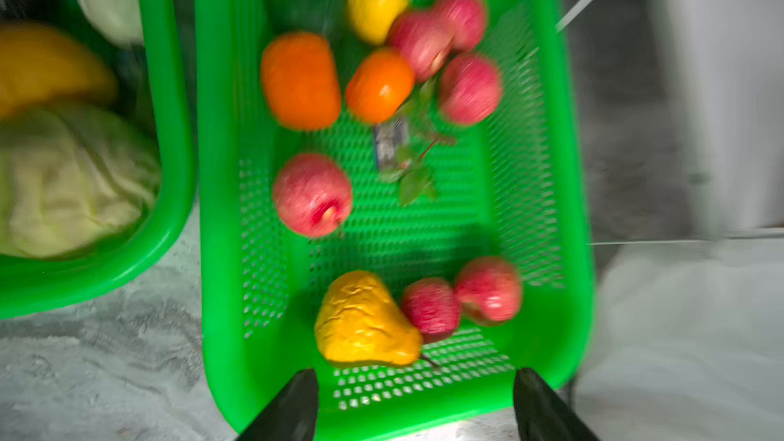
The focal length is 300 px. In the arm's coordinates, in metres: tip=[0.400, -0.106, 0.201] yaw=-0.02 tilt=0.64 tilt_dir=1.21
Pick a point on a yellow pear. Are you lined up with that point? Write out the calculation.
Yellow pear: pixel (364, 324)
Going straight down, the gripper lands at: (373, 316)
Error right in the image ~ -0.006 m
Error up in the image ~ -0.005 m
Image right, in the arm's axes = (cos(yaw), sin(yaw)) = (cos(-0.02), sin(-0.02)) = (1.000, -0.020)
Image up, in the arm's axes = (-sin(yaw), cos(yaw)) = (0.020, 1.000)
Move = error right * image right + error up * image up = -0.006 * (1.000, -0.020) + (-0.005) * (0.020, 1.000) = (-0.006, -0.005) m
Goal = tip + move = (0.400, -0.106) + (-0.006, -0.005) = (0.394, -0.111) m
Length of the move = sqrt((-0.006)**2 + (-0.005)**2) = 0.008 m
Lined up (within 0.02 m)? 0.008 < 0.02, so yes
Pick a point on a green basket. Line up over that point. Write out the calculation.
Green basket: pixel (220, 290)
Going straight down, the gripper lands at: (373, 316)
Error right in the image ~ -0.088 m
Error up in the image ~ 0.022 m
Image right, in the arm's axes = (cos(yaw), sin(yaw)) = (cos(-0.02), sin(-0.02)) = (1.000, -0.020)
Image up, in the arm's axes = (-sin(yaw), cos(yaw)) = (0.020, 1.000)
Move = error right * image right + error up * image up = -0.088 * (1.000, -0.020) + 0.022 * (0.020, 1.000) = (-0.088, 0.024) m
Goal = tip + move = (0.400, -0.106) + (-0.088, 0.024) = (0.312, -0.082) m
Length of the move = sqrt((-0.088)**2 + 0.024**2) = 0.091 m
Lined up before moving (within 0.02 m)? 0.091 >= 0.02, so no
